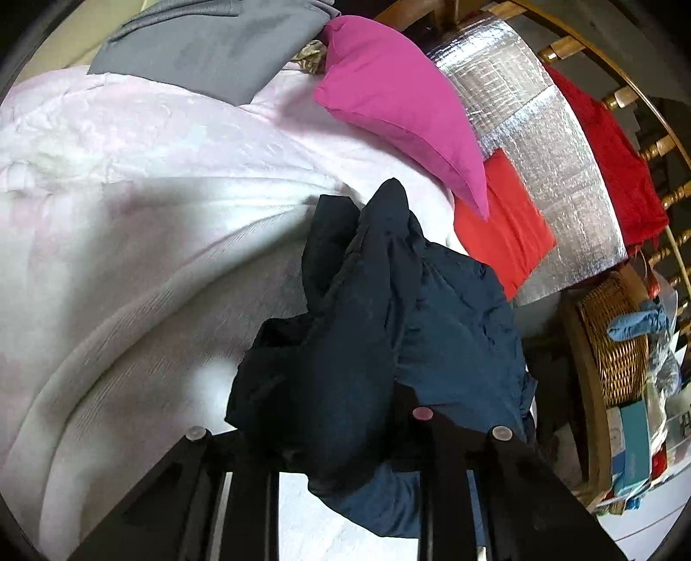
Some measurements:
[INFO] the red cloth near (x=501, y=225) camera range (centimeters): 65
[INFO] pixel of the pale pink bedspread: (x=129, y=225)
[INFO] Distance (the spot at pixel (x=345, y=215), the spot at pixel (x=199, y=114)) (centimeters): 20
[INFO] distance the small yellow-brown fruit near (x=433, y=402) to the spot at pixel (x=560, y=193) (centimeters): can't see any small yellow-brown fruit
[INFO] the spot at pixel (x=336, y=165) camera distance (centimeters): 35
[INFO] silver foil mat position in the image: (x=552, y=163)
[INFO] can see the magenta pillow: YES
